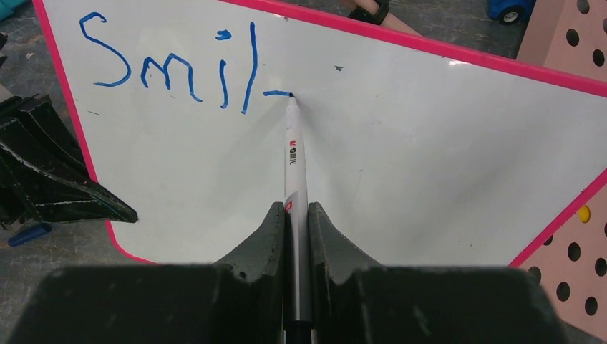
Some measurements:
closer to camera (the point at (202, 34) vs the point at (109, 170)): the point at (202, 34)
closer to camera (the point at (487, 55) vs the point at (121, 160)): the point at (487, 55)
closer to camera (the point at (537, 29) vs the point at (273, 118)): the point at (273, 118)
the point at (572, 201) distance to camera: 18.2cm
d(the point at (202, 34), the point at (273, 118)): 6.2cm
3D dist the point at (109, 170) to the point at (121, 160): 2.0cm
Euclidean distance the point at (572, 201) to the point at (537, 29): 21.9cm
